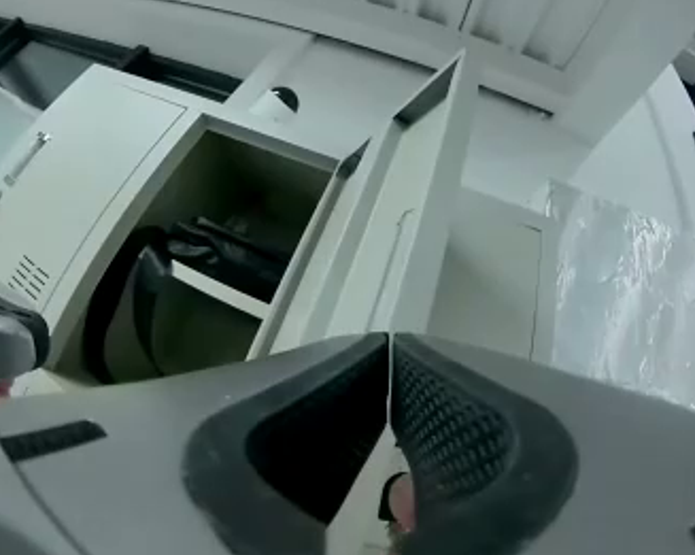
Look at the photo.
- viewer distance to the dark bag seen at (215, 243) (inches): 18
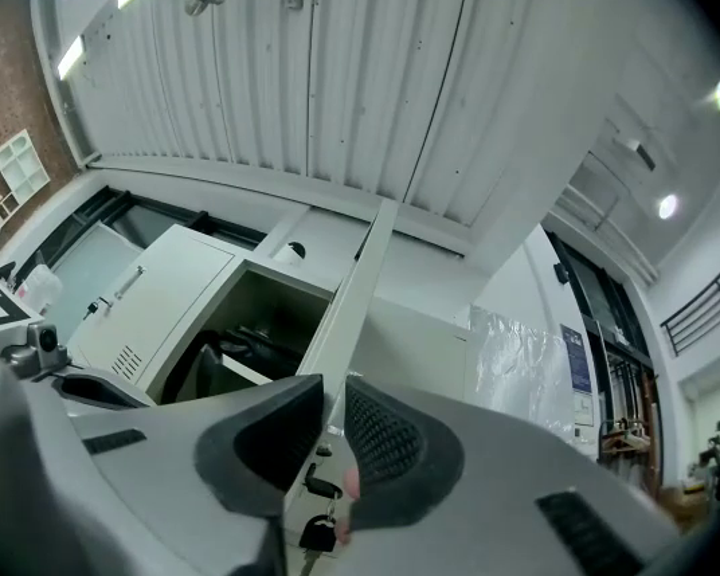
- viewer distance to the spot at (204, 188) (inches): 51
